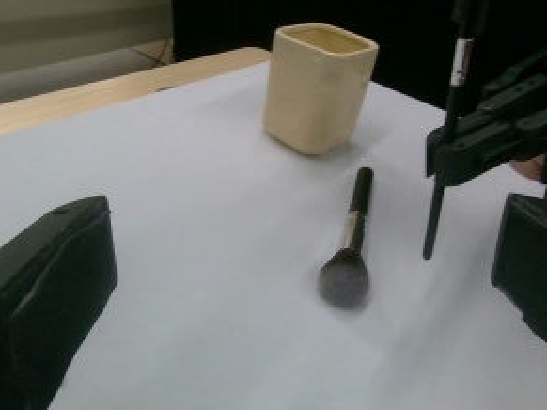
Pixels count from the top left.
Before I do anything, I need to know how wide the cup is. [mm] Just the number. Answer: 94
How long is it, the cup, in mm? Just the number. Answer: 133
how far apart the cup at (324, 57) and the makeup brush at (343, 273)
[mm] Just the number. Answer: 188
